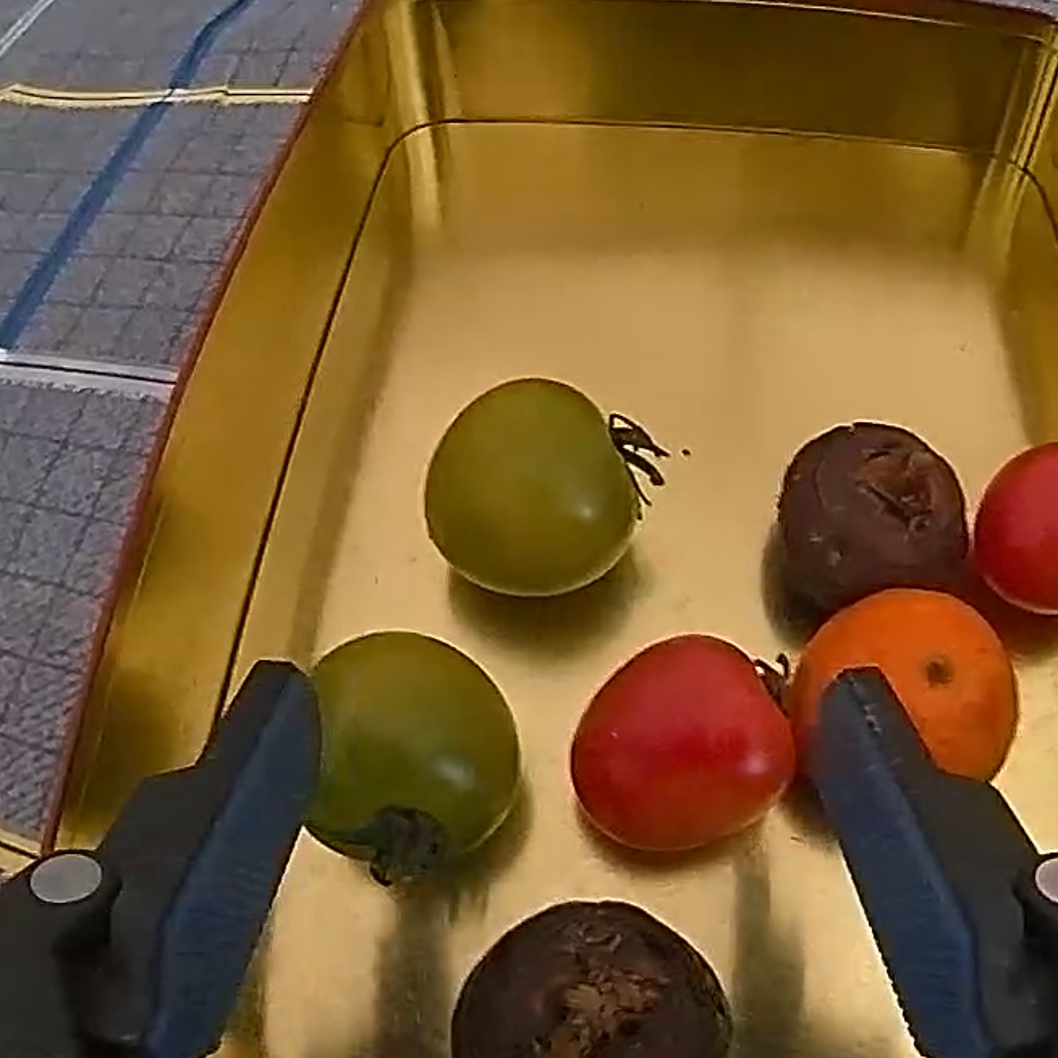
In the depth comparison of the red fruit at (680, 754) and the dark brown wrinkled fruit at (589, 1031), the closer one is the dark brown wrinkled fruit.
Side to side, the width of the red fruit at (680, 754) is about 32 millimeters.
